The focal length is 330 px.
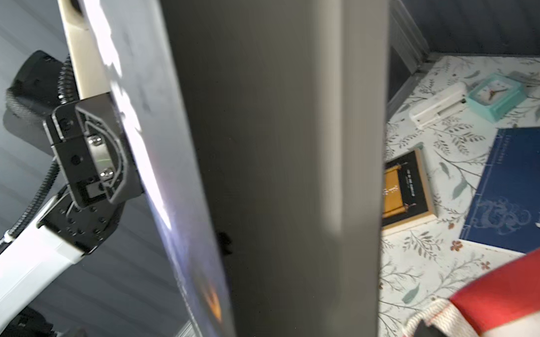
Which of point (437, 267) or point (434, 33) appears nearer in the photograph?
point (437, 267)

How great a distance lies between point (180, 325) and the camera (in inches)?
31.78

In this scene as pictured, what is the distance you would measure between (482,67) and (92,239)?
0.704m

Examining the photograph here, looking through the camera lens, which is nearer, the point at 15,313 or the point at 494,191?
the point at 15,313

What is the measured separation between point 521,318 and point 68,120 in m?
0.328

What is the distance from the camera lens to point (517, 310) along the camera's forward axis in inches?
8.98

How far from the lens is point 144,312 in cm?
76.3

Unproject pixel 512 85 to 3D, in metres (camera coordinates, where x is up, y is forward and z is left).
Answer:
(0.124, 0.544, -0.385)

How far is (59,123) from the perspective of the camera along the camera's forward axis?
0.221m

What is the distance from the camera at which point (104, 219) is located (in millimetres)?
300

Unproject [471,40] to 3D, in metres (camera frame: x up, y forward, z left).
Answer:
(0.239, 0.669, -0.397)

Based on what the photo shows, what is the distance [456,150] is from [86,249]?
0.571 m

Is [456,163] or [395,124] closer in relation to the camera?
[456,163]

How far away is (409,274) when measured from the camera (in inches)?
20.39

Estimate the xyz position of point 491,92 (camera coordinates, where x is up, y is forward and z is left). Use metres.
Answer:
(0.119, 0.564, -0.366)

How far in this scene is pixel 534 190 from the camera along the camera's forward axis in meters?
0.453

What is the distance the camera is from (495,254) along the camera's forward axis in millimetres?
452

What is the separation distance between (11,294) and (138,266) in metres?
0.401

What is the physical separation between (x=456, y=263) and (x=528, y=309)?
27.3cm

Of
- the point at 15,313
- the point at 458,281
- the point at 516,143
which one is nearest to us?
the point at 15,313

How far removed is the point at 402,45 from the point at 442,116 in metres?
0.240

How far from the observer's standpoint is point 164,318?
2.581ft

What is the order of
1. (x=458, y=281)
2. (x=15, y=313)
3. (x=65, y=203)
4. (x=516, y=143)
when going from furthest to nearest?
(x=516, y=143) → (x=458, y=281) → (x=15, y=313) → (x=65, y=203)
